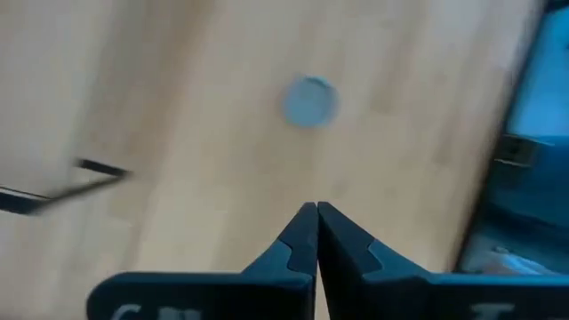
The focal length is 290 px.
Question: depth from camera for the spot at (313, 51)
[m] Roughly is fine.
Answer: 0.40 m.

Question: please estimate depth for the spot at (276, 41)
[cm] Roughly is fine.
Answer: 39 cm.

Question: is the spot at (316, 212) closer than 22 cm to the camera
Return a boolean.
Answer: True

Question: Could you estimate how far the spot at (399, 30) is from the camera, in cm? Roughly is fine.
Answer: 42 cm.

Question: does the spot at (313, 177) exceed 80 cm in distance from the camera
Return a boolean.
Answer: False

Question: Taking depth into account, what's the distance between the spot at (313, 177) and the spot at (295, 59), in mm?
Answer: 167 mm.

